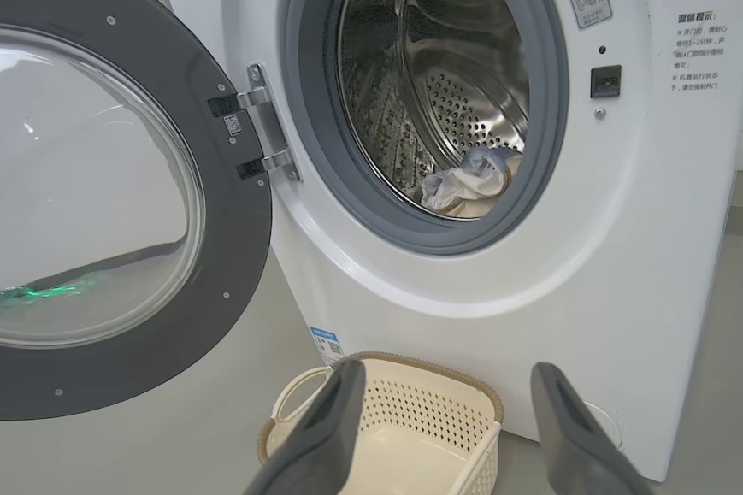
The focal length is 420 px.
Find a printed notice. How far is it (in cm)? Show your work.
Pixel: (703, 32)
Opposite edges: (673, 49), (723, 53)
Apparent span = √((723 - 673)² + (53 - 49)²) = 50 px
Real span ≈ 2.9 cm
Distance = focal length · real span / apparent span = 420 · 2.9 / 50 = 24.4 cm
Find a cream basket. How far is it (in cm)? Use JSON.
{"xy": [448, 417], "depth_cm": 58.2}
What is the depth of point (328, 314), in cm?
65.7
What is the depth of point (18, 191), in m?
0.351
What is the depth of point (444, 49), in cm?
66.0
